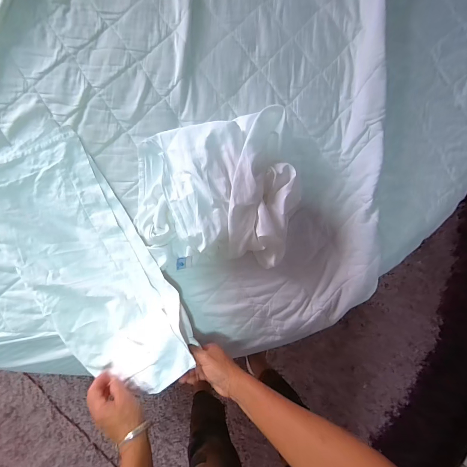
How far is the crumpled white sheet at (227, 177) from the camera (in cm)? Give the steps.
Opposite edges: (139, 187), (300, 187)
Real span ≈ 32.1 cm
Apparent span = 300 − 139 = 161 px
Focal length ≈ 270 px
Depth = focal length × real span ÷ apparent span = 270 × 32.1 ÷ 161 = 53.8 cm
